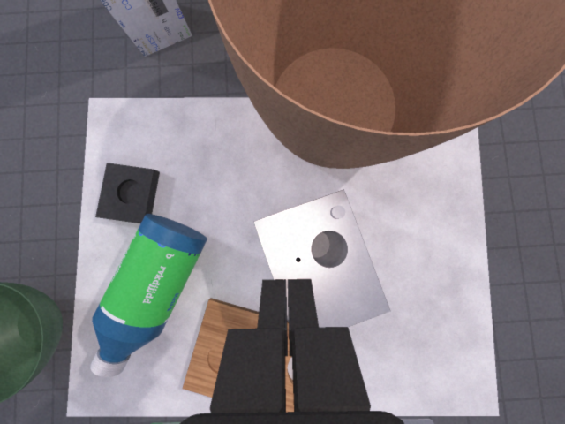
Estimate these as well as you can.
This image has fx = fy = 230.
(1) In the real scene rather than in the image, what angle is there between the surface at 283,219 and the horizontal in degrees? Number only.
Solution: 0
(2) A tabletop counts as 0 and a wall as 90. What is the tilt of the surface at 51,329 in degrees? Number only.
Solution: 75
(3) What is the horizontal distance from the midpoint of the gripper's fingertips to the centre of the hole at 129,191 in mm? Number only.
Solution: 196
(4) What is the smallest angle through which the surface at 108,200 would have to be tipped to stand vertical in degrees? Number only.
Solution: 90
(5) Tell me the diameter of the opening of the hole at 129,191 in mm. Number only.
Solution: 28
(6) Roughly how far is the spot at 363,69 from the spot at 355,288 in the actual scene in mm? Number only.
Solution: 261
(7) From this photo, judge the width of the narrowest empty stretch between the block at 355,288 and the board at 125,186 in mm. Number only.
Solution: 131
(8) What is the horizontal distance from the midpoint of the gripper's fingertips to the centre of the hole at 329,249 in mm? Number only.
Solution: 41
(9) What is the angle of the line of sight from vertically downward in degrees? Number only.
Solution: 5
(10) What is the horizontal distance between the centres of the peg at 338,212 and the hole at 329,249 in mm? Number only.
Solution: 32
